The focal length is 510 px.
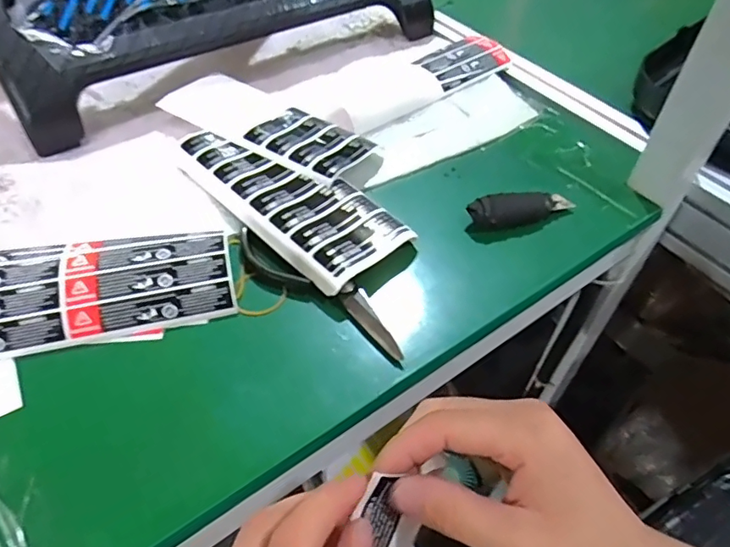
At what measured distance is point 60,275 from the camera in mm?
386

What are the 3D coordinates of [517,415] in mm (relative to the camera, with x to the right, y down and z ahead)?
(64, 60, 216)

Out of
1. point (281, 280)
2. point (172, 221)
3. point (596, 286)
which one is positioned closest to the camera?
point (281, 280)

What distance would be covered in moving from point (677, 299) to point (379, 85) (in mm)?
848

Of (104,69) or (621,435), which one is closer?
(104,69)

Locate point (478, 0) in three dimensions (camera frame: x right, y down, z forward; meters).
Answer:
(0.327, -0.785, 1.479)

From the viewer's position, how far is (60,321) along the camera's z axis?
37.7 centimetres

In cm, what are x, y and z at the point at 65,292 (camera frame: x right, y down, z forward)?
(-22.2, 1.4, 38.1)

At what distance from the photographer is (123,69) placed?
20.36 inches

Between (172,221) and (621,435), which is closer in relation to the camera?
(172,221)

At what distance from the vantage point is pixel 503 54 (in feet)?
2.007

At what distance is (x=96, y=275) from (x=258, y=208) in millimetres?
134

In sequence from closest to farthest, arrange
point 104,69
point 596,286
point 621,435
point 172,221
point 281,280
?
1. point 281,280
2. point 172,221
3. point 104,69
4. point 596,286
5. point 621,435

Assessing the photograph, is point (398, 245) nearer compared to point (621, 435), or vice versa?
point (398, 245)

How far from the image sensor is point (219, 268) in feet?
1.311

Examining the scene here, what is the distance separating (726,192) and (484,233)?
229mm

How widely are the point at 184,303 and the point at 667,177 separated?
440mm

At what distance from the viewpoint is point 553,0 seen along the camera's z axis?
1.327m

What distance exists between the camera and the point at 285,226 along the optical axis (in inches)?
16.56

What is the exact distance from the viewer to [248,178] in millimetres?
459

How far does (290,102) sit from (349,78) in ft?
0.232

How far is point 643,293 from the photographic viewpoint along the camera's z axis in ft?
3.627

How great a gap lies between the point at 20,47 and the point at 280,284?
1.086 feet
